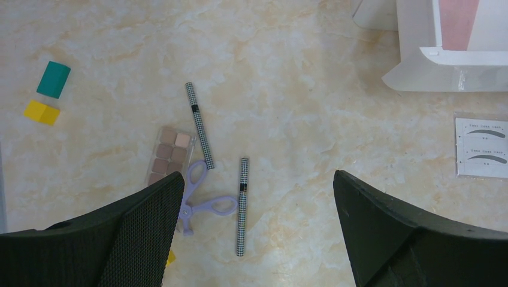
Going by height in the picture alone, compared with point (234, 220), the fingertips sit higher.
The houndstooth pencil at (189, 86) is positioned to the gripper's left.
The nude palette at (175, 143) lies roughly 24 cm from the fingertips.
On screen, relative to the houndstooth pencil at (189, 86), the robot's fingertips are lower.
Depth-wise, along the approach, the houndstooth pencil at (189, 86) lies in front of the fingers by 22 cm.
